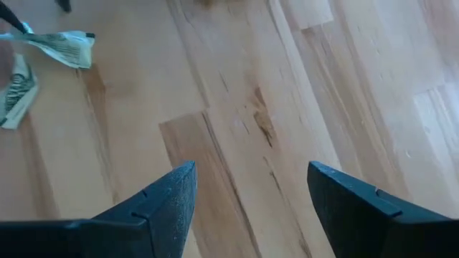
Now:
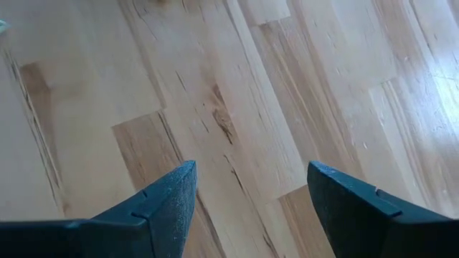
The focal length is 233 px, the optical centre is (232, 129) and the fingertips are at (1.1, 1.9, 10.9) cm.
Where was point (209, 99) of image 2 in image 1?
[251, 102]
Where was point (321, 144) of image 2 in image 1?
[361, 150]
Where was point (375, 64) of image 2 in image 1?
[421, 70]
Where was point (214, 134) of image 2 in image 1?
[255, 136]
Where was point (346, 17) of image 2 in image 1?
[391, 21]
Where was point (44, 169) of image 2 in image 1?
[99, 163]
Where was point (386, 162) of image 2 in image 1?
[430, 172]
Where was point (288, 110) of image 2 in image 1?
[328, 115]
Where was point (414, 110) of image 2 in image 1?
out of view
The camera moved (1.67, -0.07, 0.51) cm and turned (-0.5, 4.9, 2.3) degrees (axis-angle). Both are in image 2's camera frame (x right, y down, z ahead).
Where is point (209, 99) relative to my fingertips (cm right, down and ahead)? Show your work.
Same point in image 1: (251, 102)
Lens distortion: small
Without the rotation = (251, 102) rotated by (0.5, -4.9, -2.3) degrees = (230, 100)
Shift in x = 230 − 209 = 21 px
Pixels from centre = 230 − 232 = -2 px
Depth = (focal length × move right − pixels from centre × move ahead) / shift = (233 × 1.67 − (-2) × 0.51) / 21 = (389.11 − (-1.02)) / 21 = 390.13 / 21 = 18.6 cm
Right of the camera = (x − centre x) × depth / focal length = (209 − 232) × 18.6 / 233 = -1.8 cm
Down from the camera = (y − centre y) × depth / focal length = (99 − 129) × 18.6 / 233 = -2.4 cm
Offset = (right, down, depth) − fingertips = (-1.8, -2.4, 18.6) − (1.1, 1.9, 10.9) = (-2.9, -4.3, 7.7) cm
Between the fingers? no
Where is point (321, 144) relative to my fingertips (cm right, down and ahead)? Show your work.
Same point in image 1: (361, 150)
Lens distortion: small
Without the rotation = (361, 150) rotated by (0.5, -4.9, -2.3) degrees = (337, 143)
Shift in x = 337 − 321 = 16 px
Pixels from centre = 337 − 232 = 105 px
Depth = (focal length × move right − pixels from centre × move ahead) / shift = (233 × 1.67 − 105 × 0.51) / 16 = (389.11 − 53.55) / 16 = 335.56 / 16 = 21.0 cm
Right of the camera = (x − centre x) × depth / focal length = (321 − 232) × 21.0 / 233 = 8.0 cm
Down from the camera = (y − centre y) × depth / focal length = (144 − 129) × 21.0 / 233 = 1.4 cm
Offset = (right, down, depth) − fingertips = (8.0, 1.4, 21.0) − (1.1, 1.9, 10.9) = (6.9, -0.5, 10.1) cm
Between the fingers? no
